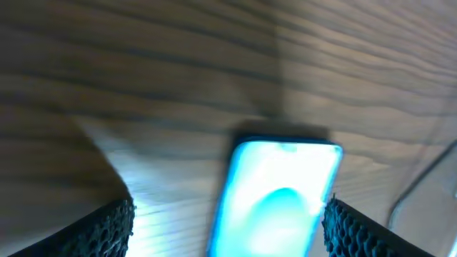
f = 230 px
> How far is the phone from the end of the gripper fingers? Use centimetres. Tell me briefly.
Approximately 4.1 centimeters.
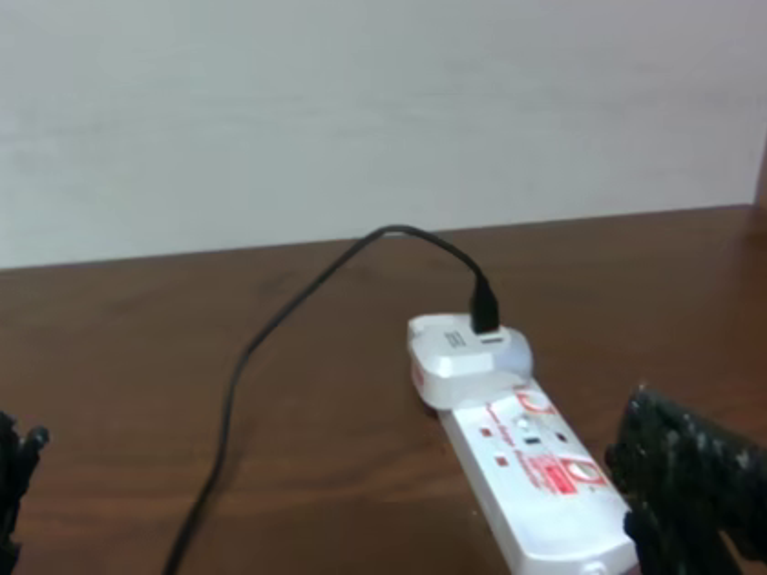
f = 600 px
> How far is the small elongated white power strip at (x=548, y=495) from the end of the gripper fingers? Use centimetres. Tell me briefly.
Approximately 24.9 centimeters.
